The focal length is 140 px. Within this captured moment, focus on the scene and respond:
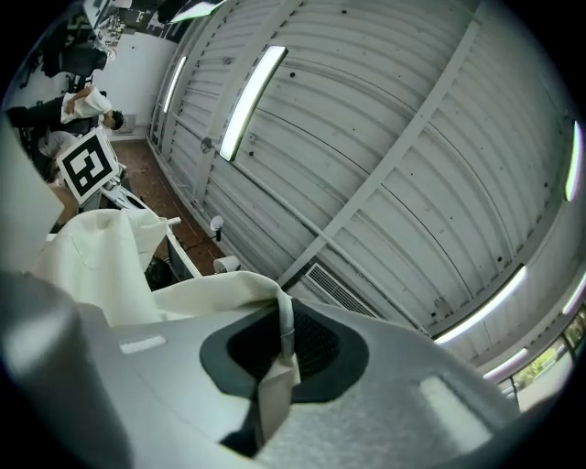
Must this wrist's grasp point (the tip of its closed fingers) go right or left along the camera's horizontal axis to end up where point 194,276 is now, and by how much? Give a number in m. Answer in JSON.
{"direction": "left", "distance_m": 0.649}

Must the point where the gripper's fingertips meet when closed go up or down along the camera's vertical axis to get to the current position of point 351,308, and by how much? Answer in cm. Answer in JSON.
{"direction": "down", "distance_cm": 70.9}

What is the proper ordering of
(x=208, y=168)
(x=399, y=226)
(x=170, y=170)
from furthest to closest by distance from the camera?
(x=170, y=170), (x=208, y=168), (x=399, y=226)

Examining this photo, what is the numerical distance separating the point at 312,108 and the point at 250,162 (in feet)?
3.02

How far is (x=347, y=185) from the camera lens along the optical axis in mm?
1159

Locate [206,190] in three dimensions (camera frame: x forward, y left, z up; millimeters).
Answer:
(2114, 1443, 714)

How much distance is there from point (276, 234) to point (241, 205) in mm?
655

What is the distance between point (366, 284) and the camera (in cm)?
135.6

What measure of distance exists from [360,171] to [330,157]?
0.29m

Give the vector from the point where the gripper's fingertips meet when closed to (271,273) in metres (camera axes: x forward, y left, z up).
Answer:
(1.862, 0.272, -0.560)

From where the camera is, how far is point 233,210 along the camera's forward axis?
6.330 feet

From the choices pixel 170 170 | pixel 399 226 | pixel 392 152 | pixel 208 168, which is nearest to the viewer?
pixel 392 152

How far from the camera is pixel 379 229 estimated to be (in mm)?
1132

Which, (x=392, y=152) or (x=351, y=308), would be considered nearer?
(x=392, y=152)

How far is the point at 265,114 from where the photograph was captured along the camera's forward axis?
4.170 feet

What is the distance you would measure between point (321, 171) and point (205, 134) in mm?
1801

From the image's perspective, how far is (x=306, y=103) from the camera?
3.452ft

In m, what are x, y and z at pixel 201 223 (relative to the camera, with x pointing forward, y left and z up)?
(1.807, 1.284, 0.111)

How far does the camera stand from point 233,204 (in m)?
1.90

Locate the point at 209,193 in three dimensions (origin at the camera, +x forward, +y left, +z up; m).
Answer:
(2.100, 1.372, 0.640)

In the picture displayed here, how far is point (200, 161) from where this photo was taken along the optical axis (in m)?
1.70

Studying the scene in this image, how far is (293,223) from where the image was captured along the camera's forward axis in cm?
153.9

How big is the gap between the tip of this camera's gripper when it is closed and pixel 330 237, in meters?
1.13

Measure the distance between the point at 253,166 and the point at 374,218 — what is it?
1448 mm

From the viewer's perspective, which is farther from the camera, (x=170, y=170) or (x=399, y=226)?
(x=170, y=170)

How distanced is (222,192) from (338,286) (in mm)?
1980

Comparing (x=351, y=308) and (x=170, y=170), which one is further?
(x=170, y=170)
